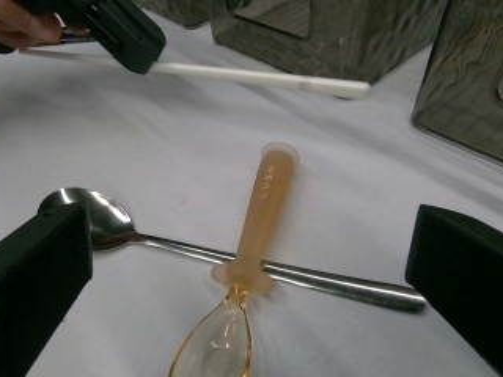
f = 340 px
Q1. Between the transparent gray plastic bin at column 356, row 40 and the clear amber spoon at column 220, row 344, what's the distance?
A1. Approximately 18.0 centimetres.

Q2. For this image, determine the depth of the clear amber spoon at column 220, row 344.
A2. Approximately 13.5 centimetres.

